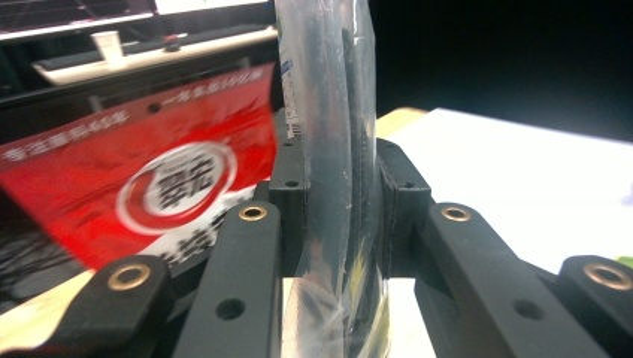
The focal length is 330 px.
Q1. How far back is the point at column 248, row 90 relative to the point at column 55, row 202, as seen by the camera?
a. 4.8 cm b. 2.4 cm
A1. a

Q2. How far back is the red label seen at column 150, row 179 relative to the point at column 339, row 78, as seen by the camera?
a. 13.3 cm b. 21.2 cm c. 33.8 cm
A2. a

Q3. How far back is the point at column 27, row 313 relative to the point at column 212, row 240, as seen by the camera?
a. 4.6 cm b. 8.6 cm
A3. b

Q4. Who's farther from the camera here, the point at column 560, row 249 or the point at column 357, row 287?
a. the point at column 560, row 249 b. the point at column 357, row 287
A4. a

